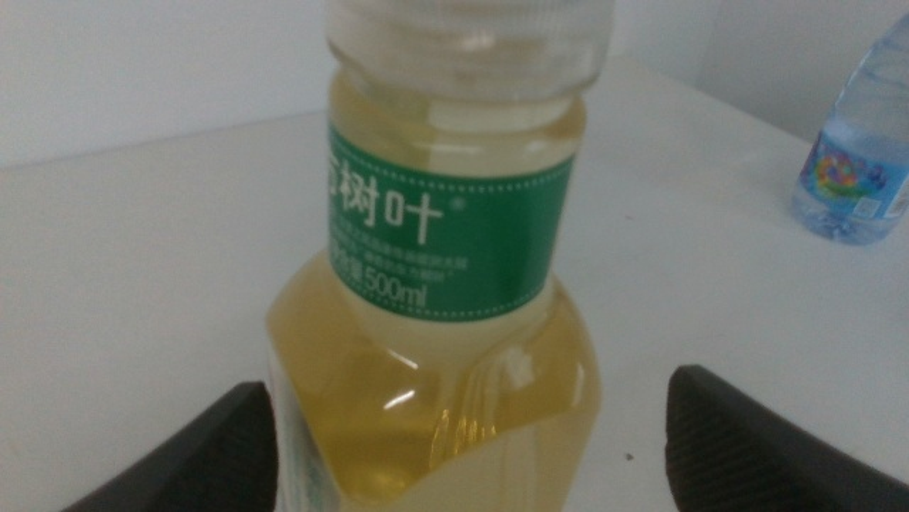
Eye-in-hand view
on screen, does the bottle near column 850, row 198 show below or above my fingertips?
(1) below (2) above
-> (2)
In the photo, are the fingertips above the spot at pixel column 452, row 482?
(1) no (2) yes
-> (2)
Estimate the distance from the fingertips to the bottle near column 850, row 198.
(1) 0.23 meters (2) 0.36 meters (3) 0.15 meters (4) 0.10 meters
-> (2)
